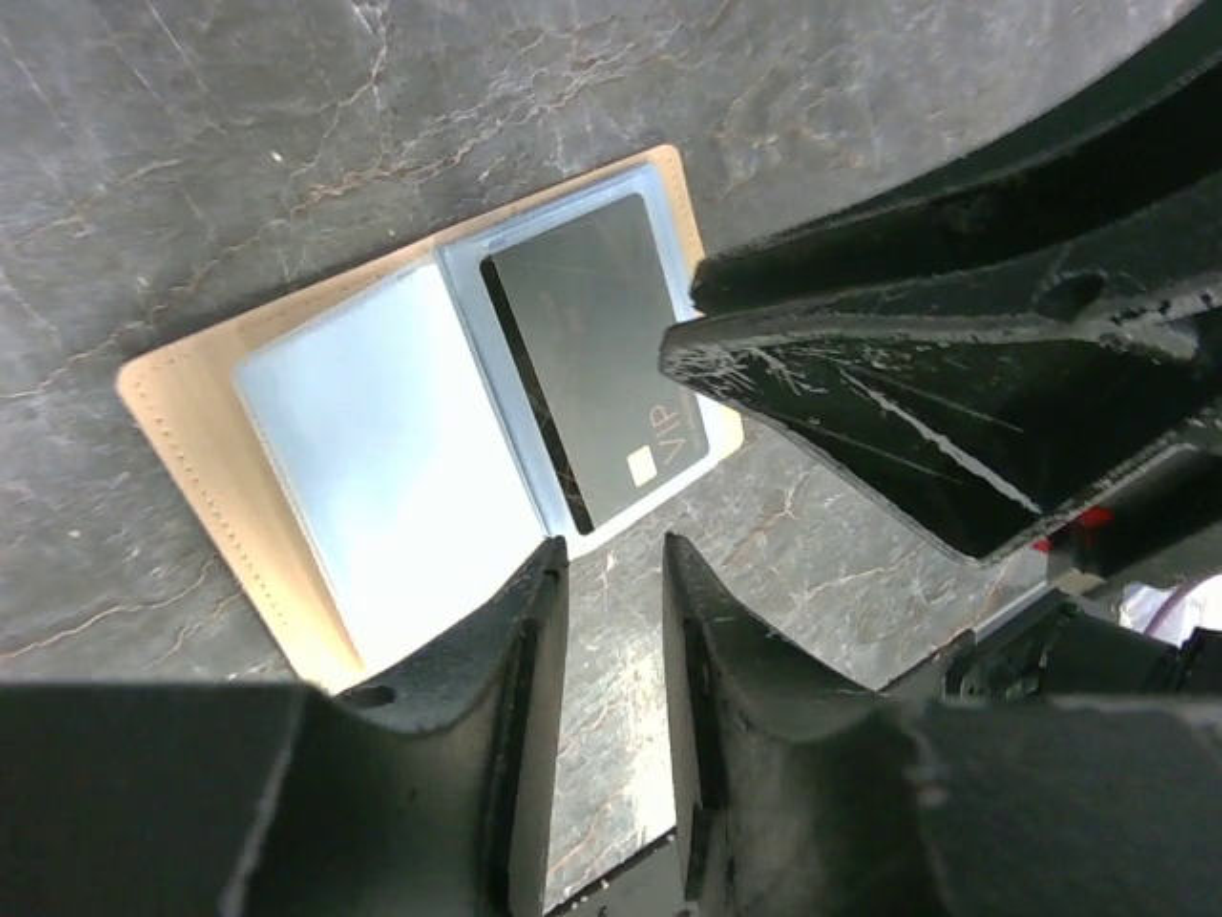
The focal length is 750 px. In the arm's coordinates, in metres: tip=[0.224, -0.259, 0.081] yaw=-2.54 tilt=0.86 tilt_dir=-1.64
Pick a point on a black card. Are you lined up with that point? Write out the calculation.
Black card: at (579, 295)
Going straight down, the gripper lands at: (468, 488)
Error right in the picture ≈ 0.034 m
Error up in the picture ≈ 0.051 m
Picture right, in the arm's axes = (cos(yaw), sin(yaw)) = (cos(-2.54), sin(-2.54)) = (-0.824, -0.566)
Picture up, in the arm's axes = (-sin(yaw), cos(yaw)) = (0.566, -0.824)
Move = error right · picture right + error up · picture up = 0.034 · (-0.824, -0.566) + 0.051 · (0.566, -0.824) = (0.001, -0.061) m
Goal = tip + move = (0.224, -0.259) + (0.001, -0.061) = (0.225, -0.320) m
Length of the move = √(0.001² + (-0.061)²) = 0.061 m
Lined up (within 0.02 m)? 0.061 ≥ 0.02, so no
